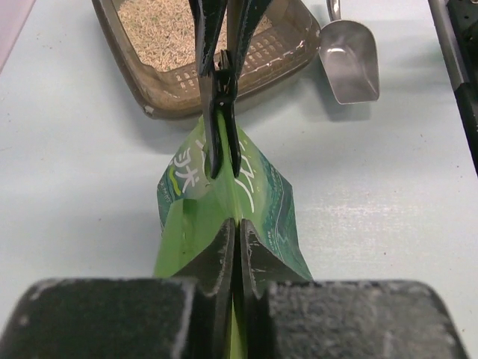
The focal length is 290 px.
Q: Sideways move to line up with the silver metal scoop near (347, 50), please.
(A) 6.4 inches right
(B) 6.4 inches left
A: (A)
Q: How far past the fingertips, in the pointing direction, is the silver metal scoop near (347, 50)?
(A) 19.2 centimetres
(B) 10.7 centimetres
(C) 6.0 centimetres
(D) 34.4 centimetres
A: (D)
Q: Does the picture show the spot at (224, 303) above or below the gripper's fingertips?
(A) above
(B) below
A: (B)
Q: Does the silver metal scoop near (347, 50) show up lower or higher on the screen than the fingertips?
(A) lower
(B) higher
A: (B)
